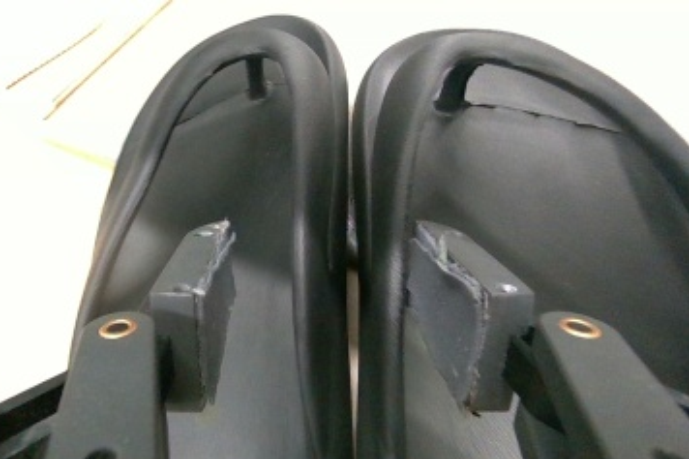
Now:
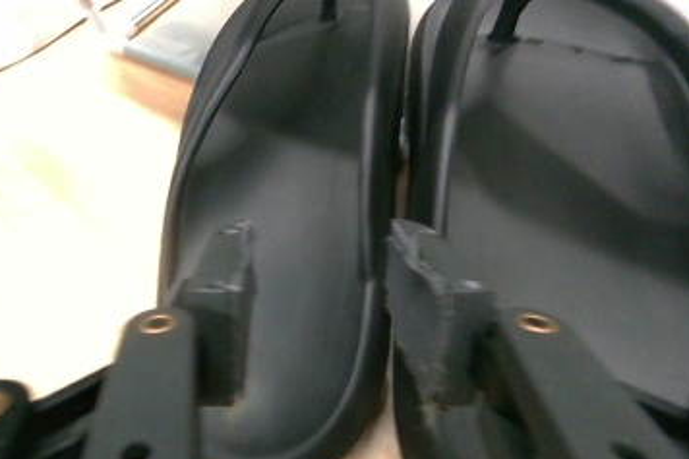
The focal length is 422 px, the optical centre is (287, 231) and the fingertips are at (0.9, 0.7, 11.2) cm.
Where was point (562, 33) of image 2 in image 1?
[516, 97]
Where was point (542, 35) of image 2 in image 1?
[495, 100]
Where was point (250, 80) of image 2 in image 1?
[171, 175]
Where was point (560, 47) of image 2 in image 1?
[516, 111]
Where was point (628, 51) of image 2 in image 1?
[589, 118]
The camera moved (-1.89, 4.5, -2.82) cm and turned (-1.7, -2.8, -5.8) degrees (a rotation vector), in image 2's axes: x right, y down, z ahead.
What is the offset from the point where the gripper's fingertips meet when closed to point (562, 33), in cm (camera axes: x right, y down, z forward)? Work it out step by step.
In image 1: (516, 97)
Lens distortion: small
Corrected for the turn = (516, 97) rotated by (1.7, 2.8, 5.8) degrees = (559, 105)
Disparity in y = 105 − 33 = 72 px
Pixels from centre = 105 − 231 = -126 px
Depth = (focal length × move down − pixels from centre × move ahead) ÷ disparity = (422 × 4.5 − (-126) × (-2.82)) ÷ 72 = (1899 − 355.32) ÷ 72 = 1543.68 ÷ 72 = 21.4 cm
Right of the camera ≈ 14.1 cm
Down from the camera ≈ -10.2 cm
From the fingertips = (right, down, depth) − fingertips = (14.1, -10.2, 21.4) − (0.9, 0.7, 11.2) = (13.2, -10.9, 10.2) cm
Would the fingertips close on that exact spot? no
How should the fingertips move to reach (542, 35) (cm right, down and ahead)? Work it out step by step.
In image 1: (495, 100)
Lens distortion: small
Corrected for the turn = (495, 100) rotated by (1.7, 2.8, 5.8) degrees = (537, 106)
Disparity in y = 106 − 35 = 71 px
Pixels from centre = 106 − 231 = -125 px
Depth = (focal length × move down − pixels from centre × move ahead) ÷ disparity = (422 × 4.5 − (-125) × (-2.82)) ÷ 71 = (1899 − 352.5) ÷ 71 = 1546.5 ÷ 71 = 21.8 cm
Right of the camera = (x − centre x) × depth ÷ focal length = (542 − 287) × 21.8 ÷ 422 = 13.2 cm
Down from the camera = (y − centre y) × depth ÷ focal length = (35 − 231) × 21.8 ÷ 422 = -10.1 cm
From the fingertips = (right, down, depth) − fingertips = (13.2, -10.1, 21.8) − (0.9, 0.7, 11.2) = (12.3, -10.8, 10.6) cm
Would the fingertips close on that exact spot? no
